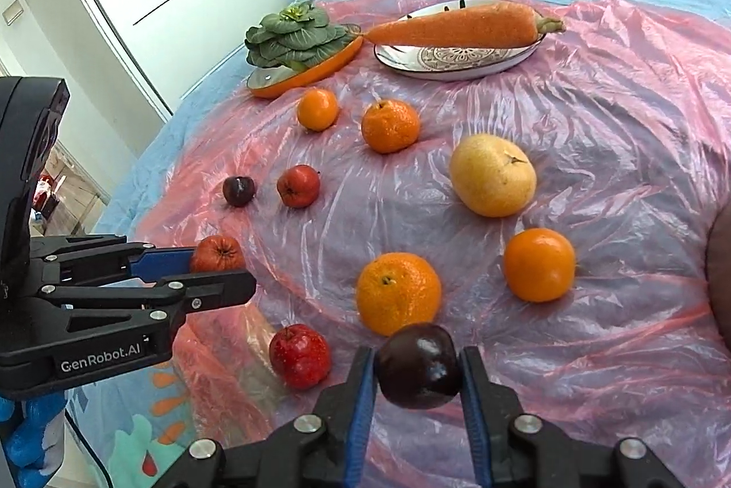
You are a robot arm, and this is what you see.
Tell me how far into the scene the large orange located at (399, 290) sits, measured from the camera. 17.4 cm
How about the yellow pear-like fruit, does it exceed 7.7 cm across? No
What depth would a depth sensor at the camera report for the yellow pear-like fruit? 18.7 cm
